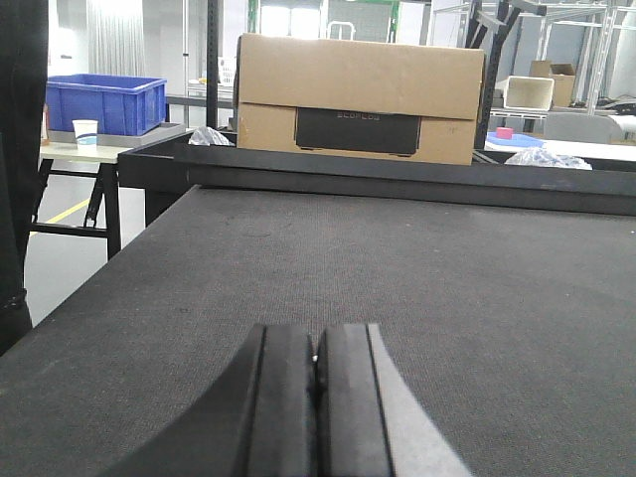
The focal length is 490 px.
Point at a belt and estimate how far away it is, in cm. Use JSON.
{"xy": [397, 268], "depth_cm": 61.3}
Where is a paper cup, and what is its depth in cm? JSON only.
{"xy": [85, 130], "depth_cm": 136.1}
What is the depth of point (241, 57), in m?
0.943
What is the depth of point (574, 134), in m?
2.620
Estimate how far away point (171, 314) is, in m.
0.474
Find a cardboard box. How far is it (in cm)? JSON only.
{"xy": [358, 93], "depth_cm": 91.3}
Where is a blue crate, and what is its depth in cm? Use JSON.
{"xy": [104, 100], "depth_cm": 143.0}
